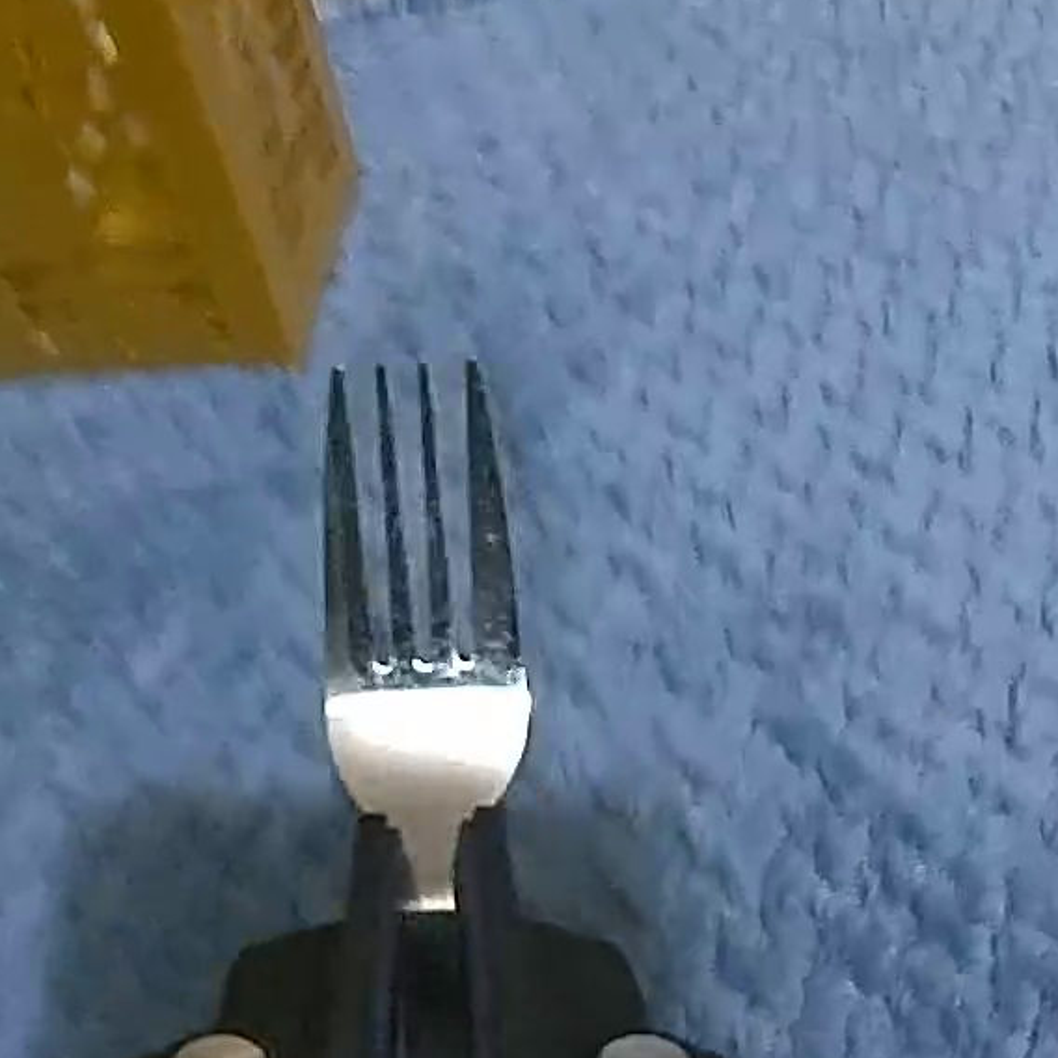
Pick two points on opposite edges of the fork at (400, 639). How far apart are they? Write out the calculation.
Physical size ≈ 2.5 cm
Edges: (326, 644), (517, 632)
Apparent size = sqrt((517 - 326)^2 + (644 - 632)^2) = 191 px
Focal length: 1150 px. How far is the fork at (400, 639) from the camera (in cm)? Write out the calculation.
Distance = focal length * physical size / apparent size = 1150 * 2.5 / 191 = 15.1 cm
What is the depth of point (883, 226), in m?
0.243
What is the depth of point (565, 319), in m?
0.243
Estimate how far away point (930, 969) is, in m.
0.146
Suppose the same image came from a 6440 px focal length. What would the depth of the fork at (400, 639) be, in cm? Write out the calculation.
Distance = focal length * physical size / apparent size = 6440 * 2.5 / 191 = 84.3 cm
